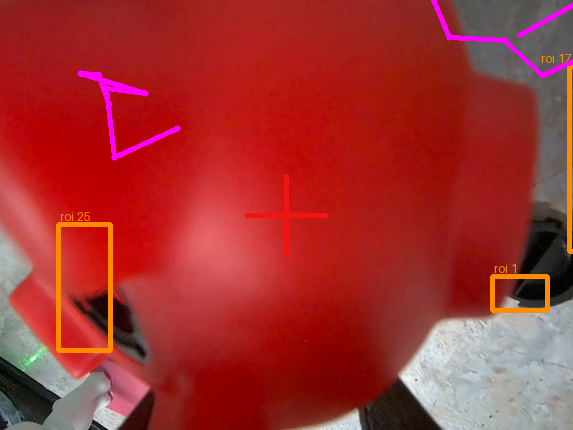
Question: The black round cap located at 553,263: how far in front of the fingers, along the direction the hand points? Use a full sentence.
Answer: Along where the gripper points, the separation between its tips and the black round cap located at 553,263 is 1.1 in.

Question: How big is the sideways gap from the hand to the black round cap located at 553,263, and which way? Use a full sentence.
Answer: Compared with the fingertips, the black round cap located at 553,263 sits off to the side by 4.4 in to the right.

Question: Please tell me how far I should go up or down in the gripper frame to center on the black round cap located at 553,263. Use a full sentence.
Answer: In the gripper's frame, the black round cap located at 553,263's up/down displacement from the approach line is 0.6 in up.

